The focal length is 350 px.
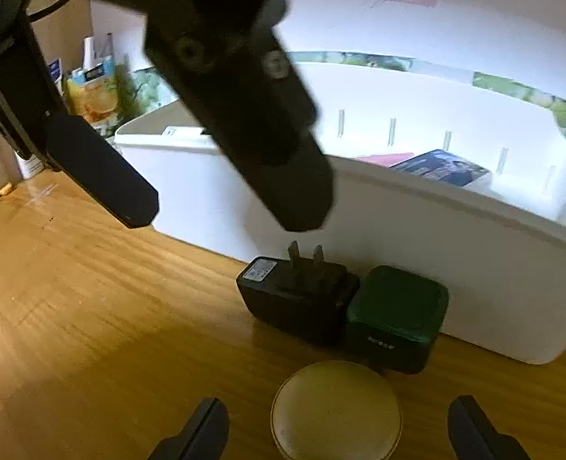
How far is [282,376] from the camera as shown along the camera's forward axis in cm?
15.7

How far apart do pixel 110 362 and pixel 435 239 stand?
7.03 inches

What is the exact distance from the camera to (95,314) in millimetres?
206

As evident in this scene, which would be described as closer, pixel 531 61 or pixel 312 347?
pixel 312 347

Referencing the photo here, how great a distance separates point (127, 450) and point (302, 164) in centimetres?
14.8

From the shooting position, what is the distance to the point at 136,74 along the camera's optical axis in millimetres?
521

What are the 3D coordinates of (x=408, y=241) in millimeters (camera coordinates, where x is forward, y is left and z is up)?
(141, -52, -4)

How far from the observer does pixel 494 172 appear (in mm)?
306

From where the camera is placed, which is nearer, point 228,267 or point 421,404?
point 421,404

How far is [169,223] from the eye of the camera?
244 millimetres

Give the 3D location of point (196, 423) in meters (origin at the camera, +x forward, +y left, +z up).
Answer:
(0.087, 0.026, -0.053)

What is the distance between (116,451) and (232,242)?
5.31 inches

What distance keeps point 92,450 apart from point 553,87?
1.405 ft

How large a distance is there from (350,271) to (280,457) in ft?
0.31

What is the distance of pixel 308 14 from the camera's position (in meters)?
0.34

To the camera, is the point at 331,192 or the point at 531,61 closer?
the point at 331,192

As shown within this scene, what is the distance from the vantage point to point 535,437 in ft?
0.36

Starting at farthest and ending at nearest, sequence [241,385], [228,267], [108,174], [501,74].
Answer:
[501,74]
[228,267]
[241,385]
[108,174]

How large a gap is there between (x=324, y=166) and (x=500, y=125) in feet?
0.97

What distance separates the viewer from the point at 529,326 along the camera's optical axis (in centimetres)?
12.7

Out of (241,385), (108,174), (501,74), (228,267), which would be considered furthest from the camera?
(501,74)

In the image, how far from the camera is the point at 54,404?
15.1 centimetres

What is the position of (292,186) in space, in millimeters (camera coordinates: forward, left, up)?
(71, -2, 9)
